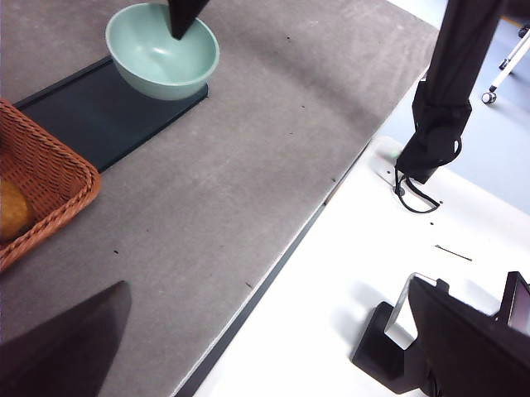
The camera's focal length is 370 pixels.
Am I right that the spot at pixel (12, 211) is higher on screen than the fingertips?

yes

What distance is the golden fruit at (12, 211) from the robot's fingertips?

370 millimeters

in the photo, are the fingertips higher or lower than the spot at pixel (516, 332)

higher

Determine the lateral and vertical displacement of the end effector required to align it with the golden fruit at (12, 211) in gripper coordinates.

left: 263 millimeters / down: 75 millimeters

